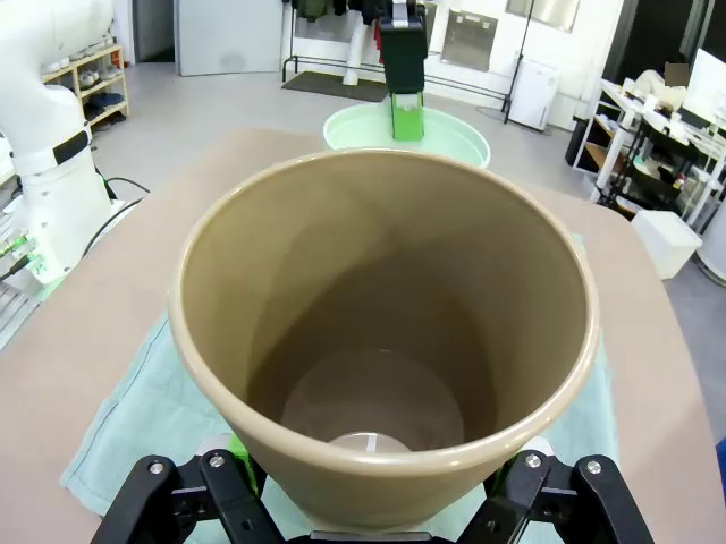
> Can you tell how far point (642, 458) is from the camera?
about 9.4 in
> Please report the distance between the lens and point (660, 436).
about 9.9 in
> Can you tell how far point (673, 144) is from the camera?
about 69.9 in
